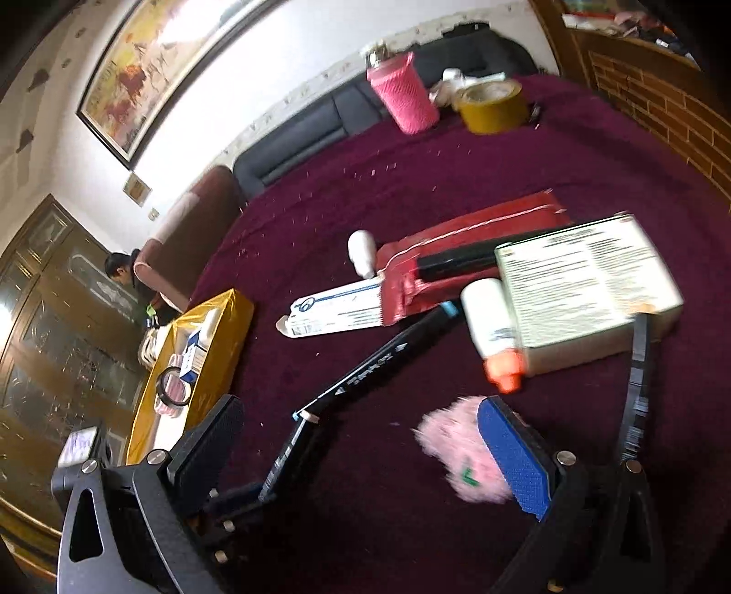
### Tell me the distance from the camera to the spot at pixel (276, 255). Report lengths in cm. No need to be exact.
42

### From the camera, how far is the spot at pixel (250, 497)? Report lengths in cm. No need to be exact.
16

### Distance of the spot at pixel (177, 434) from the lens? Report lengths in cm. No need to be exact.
31

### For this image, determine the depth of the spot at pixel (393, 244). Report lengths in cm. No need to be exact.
24

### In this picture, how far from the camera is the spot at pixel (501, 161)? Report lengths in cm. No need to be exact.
26

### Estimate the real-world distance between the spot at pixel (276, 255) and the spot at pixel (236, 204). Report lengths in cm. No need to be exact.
157

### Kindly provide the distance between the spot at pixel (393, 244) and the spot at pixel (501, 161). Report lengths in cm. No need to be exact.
18

